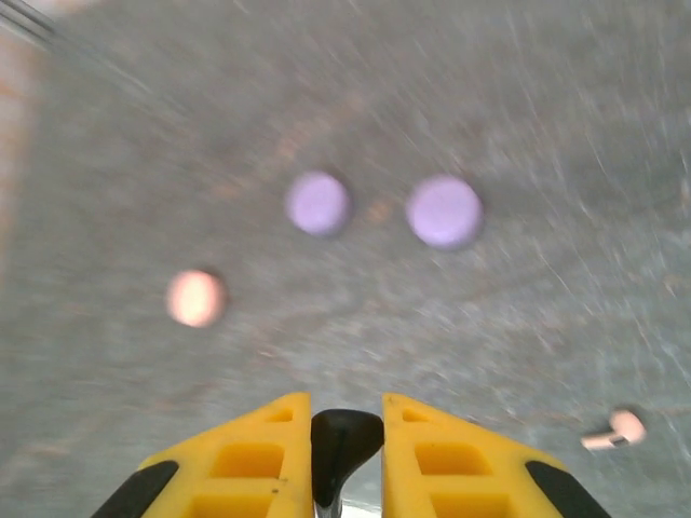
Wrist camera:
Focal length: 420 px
nearer the camera? the pale pink puck located at (195,298) or the black earbud located at (346,442)
The black earbud.
Let me know the depth of point (470,220).
28.2 cm.
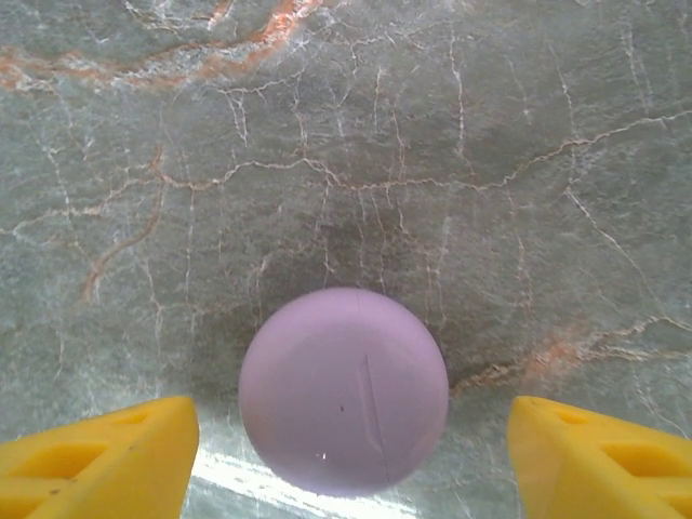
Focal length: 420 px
nearer the camera? the lilac puck located at (344,362) or point (634,199)
The lilac puck located at (344,362).
Let me know the depth of point (277,82).
10.9 cm.
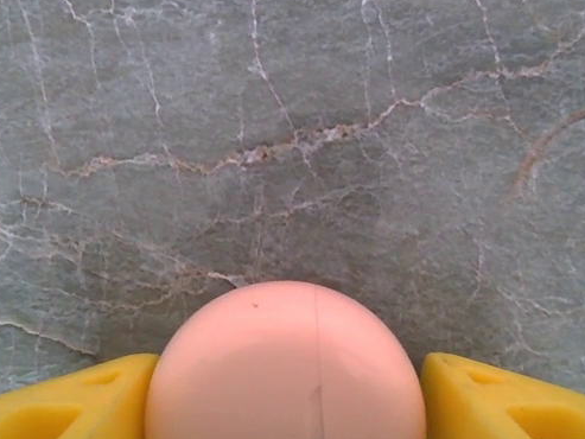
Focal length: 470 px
Let me know the depth of the worktop located at (262,97).
9.0 cm.
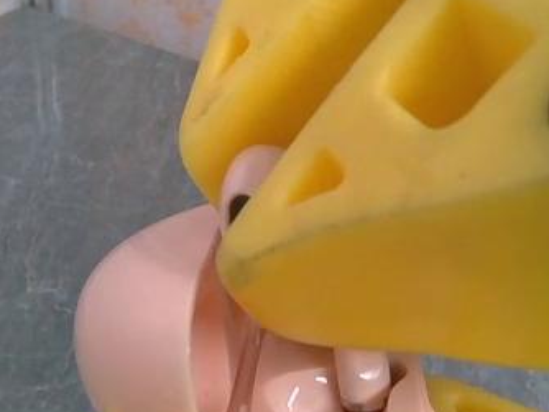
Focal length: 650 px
Let me know the depth of the lifted lid located at (143,343).
5.9 cm.
